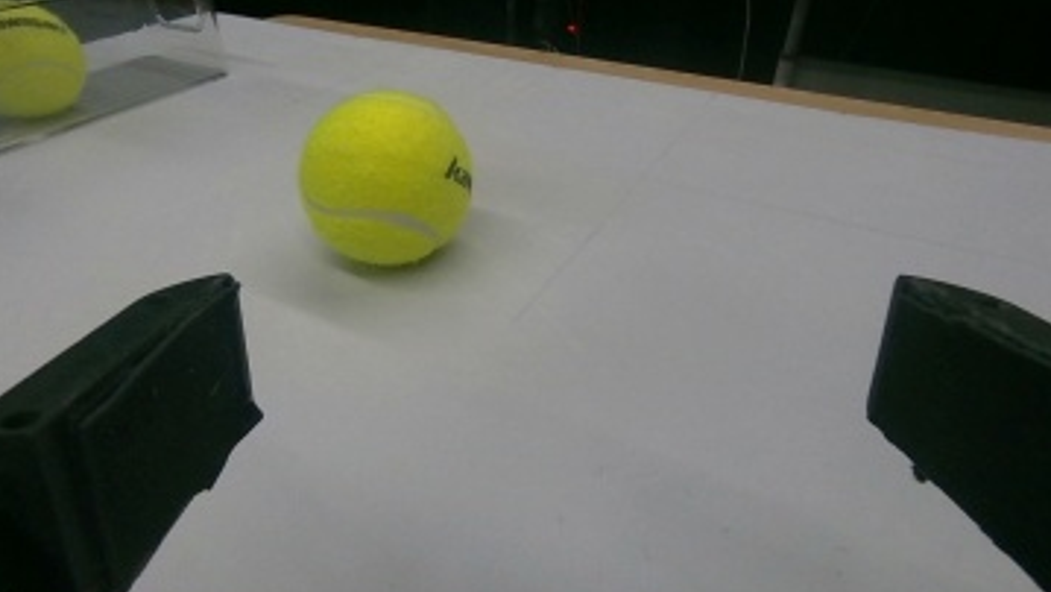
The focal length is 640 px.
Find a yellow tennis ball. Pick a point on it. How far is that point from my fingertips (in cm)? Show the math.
Where the fingertips would meet: at (555, 315), depth ≈ 11.2 cm
Yellow tennis ball: at (13, 57), depth ≈ 34.4 cm
Forward = object depth - fingertip depth = 34.4 - 11.2 = 23.2 cm
Right of the fingertips ≈ -27.7 cm
Down from the fingertips ≈ -12.7 cm
Distance = sqrt(forward^2 + right^2 + down^2) = sqrt(23.2^2 + (-27.7)^2 + (-12.7)^2) = 38.3 cm
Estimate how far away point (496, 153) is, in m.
0.344
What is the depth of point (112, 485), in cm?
6.1
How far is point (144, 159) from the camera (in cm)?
34.2
